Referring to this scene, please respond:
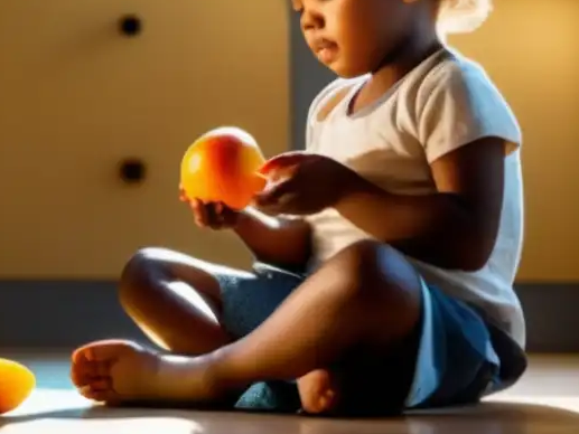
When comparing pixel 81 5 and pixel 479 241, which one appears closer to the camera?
pixel 479 241

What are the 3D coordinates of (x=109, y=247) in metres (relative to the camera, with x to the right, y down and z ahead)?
(-0.34, 0.06, 3.17)

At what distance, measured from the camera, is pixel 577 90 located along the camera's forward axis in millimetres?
3162

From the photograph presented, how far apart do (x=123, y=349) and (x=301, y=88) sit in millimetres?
1406

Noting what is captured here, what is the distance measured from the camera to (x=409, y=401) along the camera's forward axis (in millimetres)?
1719

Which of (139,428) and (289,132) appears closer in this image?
(139,428)

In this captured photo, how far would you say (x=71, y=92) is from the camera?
10.4 ft

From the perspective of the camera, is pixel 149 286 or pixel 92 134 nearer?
pixel 149 286

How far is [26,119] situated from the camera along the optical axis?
3.17 meters

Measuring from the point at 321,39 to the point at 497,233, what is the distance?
31cm

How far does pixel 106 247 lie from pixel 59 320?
19 centimetres

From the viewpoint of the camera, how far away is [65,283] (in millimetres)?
3239

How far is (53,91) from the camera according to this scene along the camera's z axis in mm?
3166

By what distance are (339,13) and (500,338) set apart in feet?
1.33

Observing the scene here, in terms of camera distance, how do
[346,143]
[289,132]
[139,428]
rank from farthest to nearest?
1. [289,132]
2. [346,143]
3. [139,428]

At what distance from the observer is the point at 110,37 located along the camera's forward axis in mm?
3162

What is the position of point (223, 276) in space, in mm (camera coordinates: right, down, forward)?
(-81, 73, 2026)

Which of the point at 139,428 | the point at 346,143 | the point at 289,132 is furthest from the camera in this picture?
the point at 289,132

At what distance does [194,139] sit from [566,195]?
28.1 inches

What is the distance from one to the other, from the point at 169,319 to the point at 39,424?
35 cm

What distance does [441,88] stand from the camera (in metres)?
1.76

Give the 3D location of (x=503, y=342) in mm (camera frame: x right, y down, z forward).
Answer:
(235, 138, 1833)

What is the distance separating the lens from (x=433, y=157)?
1.76 meters
